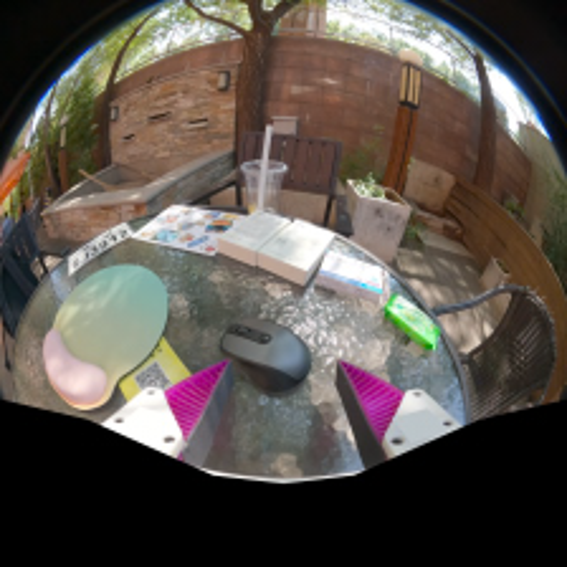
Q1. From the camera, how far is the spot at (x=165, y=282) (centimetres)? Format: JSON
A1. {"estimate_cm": 29.0}

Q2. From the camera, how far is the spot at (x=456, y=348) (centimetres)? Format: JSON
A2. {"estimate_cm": 111.8}

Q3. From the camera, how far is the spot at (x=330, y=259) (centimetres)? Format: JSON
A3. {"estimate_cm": 33.2}

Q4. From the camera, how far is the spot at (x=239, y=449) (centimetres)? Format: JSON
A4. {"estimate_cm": 14.9}

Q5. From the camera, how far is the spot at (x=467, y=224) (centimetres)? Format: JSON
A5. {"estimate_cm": 215.7}

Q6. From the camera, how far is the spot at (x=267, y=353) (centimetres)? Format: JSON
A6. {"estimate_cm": 19.3}

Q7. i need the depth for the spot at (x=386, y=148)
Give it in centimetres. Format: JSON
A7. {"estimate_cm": 247.8}

